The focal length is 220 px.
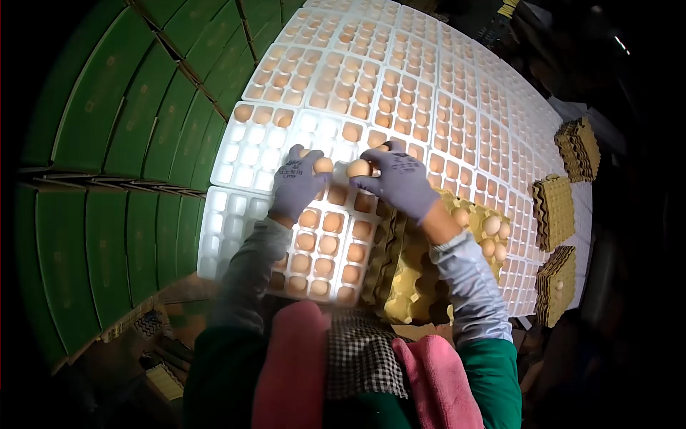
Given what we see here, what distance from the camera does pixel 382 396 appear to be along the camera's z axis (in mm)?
176

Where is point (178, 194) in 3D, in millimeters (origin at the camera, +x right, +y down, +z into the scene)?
(-347, -59, 351)

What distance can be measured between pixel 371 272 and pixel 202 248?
1.461ft

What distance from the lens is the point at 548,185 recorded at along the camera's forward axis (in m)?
0.595

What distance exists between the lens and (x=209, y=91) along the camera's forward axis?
33.5 cm

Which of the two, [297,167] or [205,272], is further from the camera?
[205,272]

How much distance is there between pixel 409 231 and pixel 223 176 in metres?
0.456

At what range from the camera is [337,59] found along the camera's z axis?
1.738ft

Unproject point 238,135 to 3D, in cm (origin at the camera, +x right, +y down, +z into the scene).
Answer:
(-28.5, -23.0, 49.3)

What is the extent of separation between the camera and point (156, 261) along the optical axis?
11.47 inches

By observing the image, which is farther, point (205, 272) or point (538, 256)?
point (538, 256)

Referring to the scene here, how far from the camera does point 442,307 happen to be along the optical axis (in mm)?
405

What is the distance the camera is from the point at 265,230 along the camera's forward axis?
0.331 metres

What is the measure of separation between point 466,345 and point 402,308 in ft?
0.534

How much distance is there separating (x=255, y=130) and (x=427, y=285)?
55.0 cm

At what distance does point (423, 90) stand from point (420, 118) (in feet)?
0.433

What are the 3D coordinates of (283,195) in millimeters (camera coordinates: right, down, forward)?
(-111, -49, 371)

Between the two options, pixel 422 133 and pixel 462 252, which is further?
pixel 422 133

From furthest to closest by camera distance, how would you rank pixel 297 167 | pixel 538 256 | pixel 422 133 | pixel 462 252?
1. pixel 538 256
2. pixel 422 133
3. pixel 297 167
4. pixel 462 252

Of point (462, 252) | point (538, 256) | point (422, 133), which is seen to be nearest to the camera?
point (462, 252)

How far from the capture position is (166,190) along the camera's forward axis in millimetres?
305

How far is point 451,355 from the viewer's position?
0.731ft

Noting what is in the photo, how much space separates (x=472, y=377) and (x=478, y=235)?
304mm
